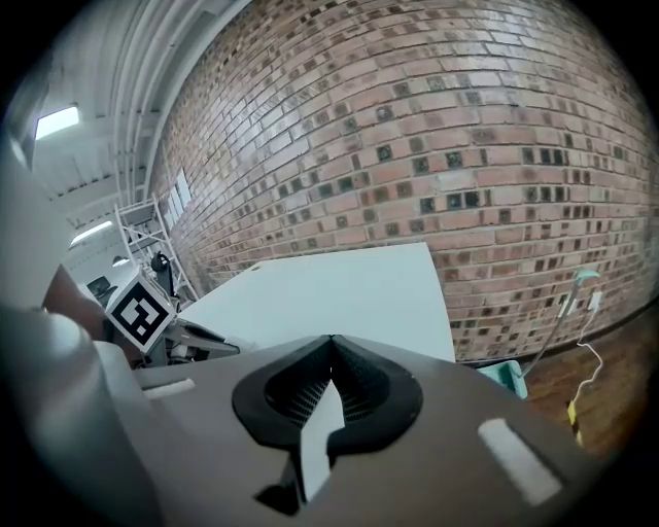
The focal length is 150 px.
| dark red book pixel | Can't see any dark red book. |
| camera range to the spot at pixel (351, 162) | 17.4 inches. |
